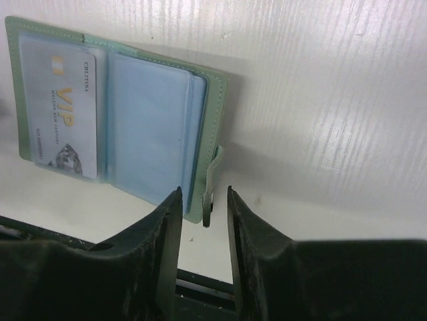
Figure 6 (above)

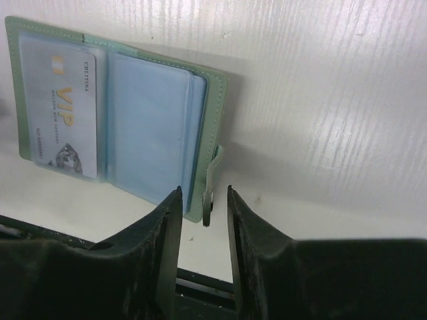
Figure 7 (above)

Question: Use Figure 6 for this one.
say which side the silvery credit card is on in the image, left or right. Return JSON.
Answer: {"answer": "left"}

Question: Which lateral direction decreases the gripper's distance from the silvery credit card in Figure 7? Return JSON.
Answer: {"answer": "left"}

